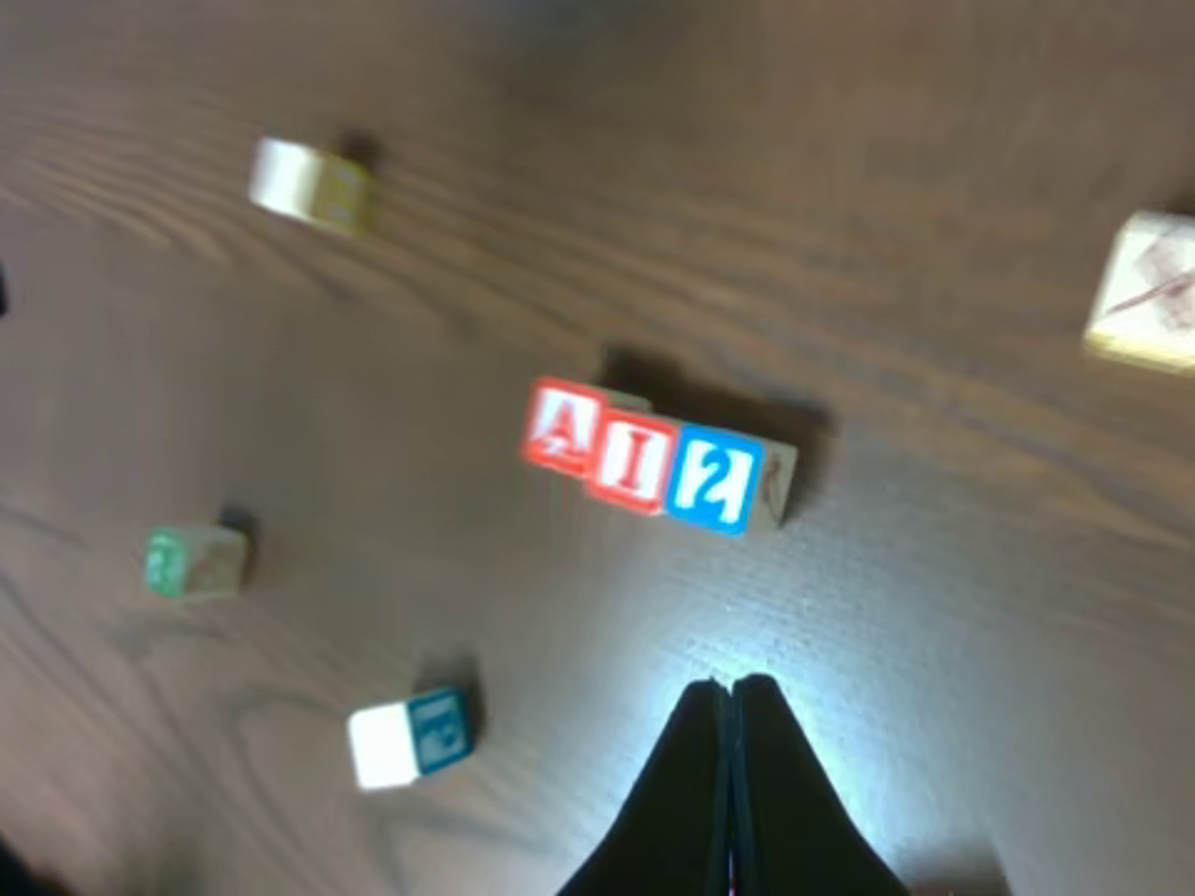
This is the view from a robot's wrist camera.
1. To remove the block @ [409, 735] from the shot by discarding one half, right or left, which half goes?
left
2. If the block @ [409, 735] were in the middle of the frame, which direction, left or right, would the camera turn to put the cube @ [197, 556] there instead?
left
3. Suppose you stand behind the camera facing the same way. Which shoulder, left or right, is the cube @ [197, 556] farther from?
right
